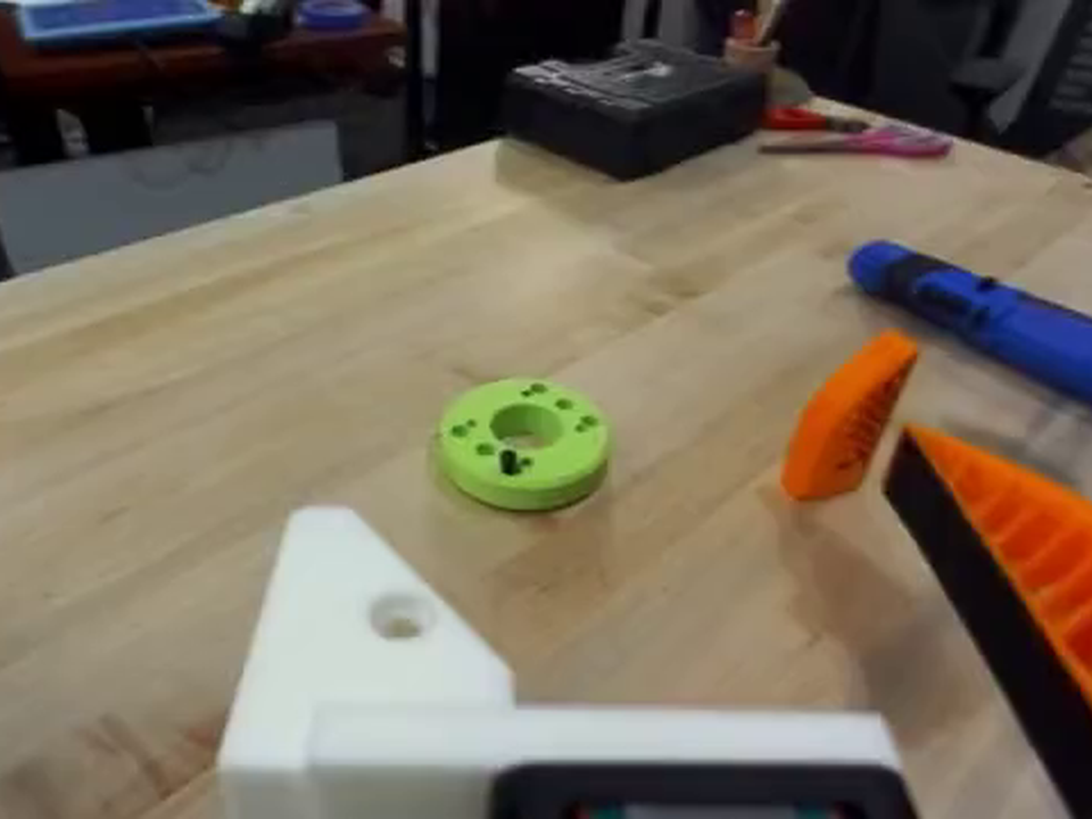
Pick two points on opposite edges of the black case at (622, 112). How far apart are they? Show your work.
True span ≈ 25.2 cm
Edges: (520, 136), (764, 79)
Apparent span = √((764 - 520)² + (136 - 79)²) = 251 px
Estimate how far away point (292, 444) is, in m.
0.44
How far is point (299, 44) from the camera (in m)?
1.45
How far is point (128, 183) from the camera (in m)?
1.45
